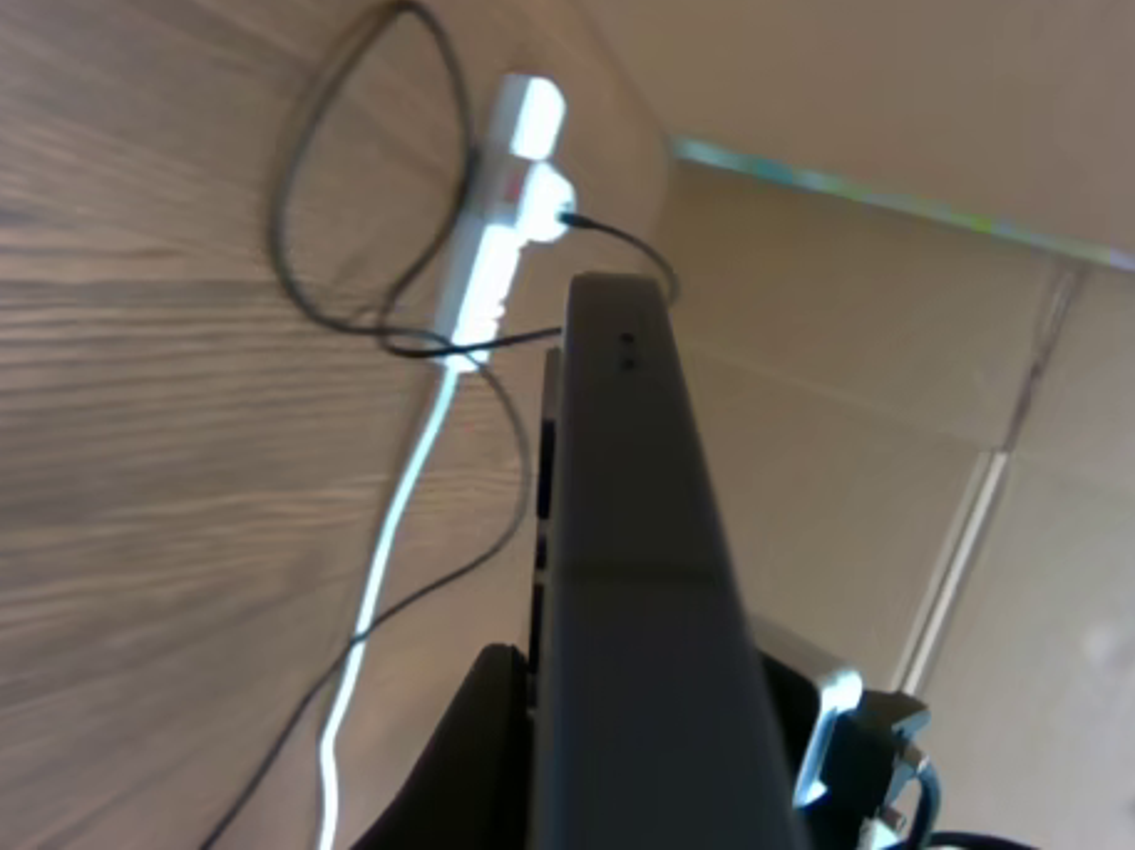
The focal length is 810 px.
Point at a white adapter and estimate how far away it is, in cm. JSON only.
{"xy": [517, 195], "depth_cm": 52.4}
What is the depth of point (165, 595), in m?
0.405
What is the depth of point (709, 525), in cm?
8.2
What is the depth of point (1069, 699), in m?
0.833
